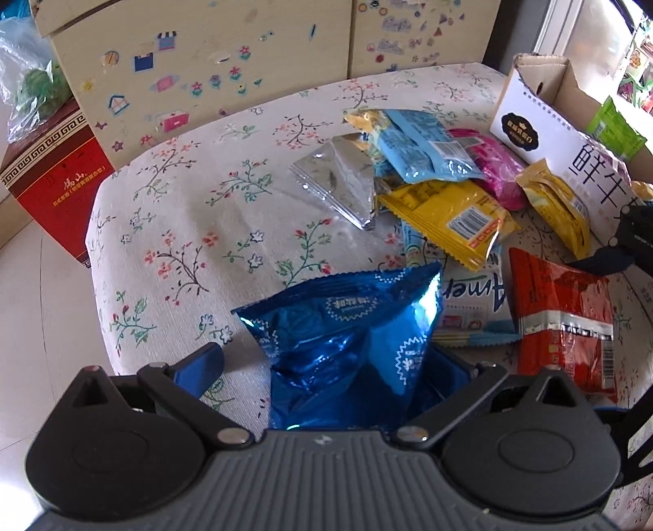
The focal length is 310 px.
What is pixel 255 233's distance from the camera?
7.30 inches

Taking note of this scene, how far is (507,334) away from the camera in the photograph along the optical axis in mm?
140

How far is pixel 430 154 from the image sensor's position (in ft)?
0.53

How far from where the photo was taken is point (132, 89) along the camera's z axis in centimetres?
18.3

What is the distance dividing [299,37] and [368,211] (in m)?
0.20

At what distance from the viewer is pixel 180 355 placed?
147 millimetres

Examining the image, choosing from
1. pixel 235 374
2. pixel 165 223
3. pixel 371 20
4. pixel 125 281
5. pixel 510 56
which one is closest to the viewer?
pixel 235 374

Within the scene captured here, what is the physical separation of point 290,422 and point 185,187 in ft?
0.60

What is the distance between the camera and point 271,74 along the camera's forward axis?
246 millimetres

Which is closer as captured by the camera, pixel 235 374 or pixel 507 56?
pixel 235 374

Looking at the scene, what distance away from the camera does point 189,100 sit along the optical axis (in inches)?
8.84

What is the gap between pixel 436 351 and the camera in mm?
115

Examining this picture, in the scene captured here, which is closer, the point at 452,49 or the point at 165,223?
the point at 165,223

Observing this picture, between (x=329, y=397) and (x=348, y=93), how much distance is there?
29.0 cm

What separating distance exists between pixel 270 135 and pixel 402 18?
0.705 feet

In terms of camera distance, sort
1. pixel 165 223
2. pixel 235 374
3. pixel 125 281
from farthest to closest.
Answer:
pixel 165 223
pixel 125 281
pixel 235 374

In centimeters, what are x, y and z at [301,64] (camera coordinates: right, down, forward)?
(-2.1, -20.8, 25.0)

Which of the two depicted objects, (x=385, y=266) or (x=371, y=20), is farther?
(x=371, y=20)

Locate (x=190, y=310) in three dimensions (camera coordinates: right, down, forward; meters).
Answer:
(-0.074, 0.020, 0.159)

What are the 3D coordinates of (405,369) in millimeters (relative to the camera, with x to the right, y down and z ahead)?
(28, 32, 97)

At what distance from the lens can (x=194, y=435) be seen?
5.7 cm

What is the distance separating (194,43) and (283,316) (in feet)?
0.77

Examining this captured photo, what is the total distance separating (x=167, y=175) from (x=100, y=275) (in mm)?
95
